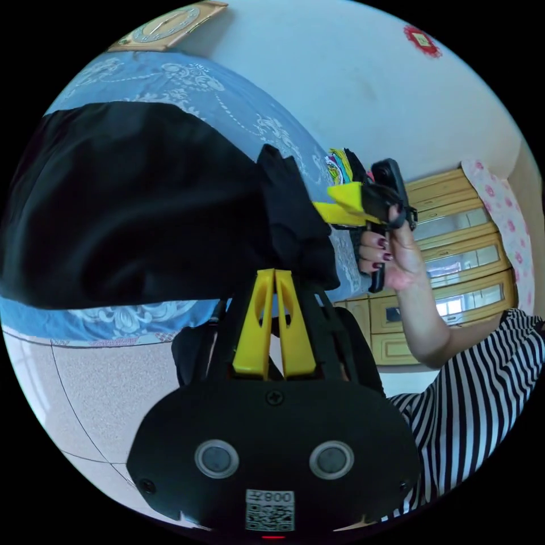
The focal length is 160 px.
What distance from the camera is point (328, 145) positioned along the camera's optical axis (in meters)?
1.172

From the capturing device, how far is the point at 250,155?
0.431m

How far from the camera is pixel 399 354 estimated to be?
176.2 cm

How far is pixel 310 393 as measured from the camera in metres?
0.049

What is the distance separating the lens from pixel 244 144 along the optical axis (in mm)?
422

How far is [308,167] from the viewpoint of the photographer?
0.791m

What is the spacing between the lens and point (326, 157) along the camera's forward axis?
1.142 m

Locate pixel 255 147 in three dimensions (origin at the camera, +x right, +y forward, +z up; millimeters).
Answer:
(-75, 462, 464)

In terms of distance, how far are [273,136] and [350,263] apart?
0.839 meters

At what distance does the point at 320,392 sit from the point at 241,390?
29 millimetres

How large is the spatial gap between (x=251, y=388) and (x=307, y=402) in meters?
0.021

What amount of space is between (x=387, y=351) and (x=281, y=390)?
2.687 metres

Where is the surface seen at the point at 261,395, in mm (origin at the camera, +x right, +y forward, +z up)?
(-6, 49, -43)

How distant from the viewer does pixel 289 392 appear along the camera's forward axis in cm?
5.0

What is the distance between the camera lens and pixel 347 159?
101.1cm

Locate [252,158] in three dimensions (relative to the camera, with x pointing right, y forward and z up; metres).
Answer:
(-0.079, 0.433, 0.386)

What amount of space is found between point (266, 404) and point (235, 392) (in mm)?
12
